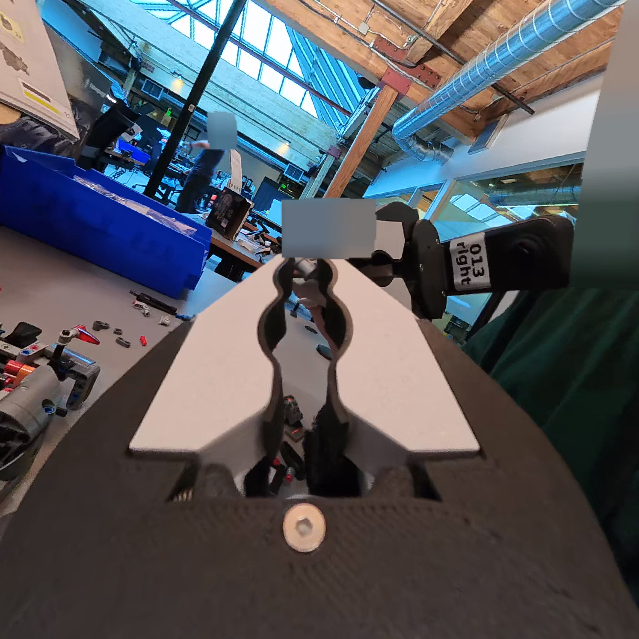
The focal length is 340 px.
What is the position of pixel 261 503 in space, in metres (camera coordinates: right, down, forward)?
(-0.009, 0.027, 0.054)

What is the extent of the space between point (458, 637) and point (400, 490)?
0.018 metres

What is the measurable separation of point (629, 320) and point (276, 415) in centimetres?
33.3

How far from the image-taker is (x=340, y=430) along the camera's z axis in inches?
2.96

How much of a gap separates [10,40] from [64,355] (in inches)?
10.65

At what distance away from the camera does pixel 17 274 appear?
0.364 m

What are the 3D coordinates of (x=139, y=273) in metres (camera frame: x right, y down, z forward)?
(-0.279, -0.073, 0.512)

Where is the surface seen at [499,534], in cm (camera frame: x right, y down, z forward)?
(2.7, 3.2, 5.6)

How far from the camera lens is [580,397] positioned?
0.286m

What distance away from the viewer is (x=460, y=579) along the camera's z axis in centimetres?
4.8

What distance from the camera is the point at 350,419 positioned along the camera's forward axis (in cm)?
7.1

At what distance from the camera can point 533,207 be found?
371.8 centimetres

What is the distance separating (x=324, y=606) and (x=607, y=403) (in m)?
0.311

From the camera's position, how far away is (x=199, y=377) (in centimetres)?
7.8

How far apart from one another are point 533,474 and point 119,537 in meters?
0.066

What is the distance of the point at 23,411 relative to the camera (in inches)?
6.97

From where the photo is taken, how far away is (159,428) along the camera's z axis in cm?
6.8
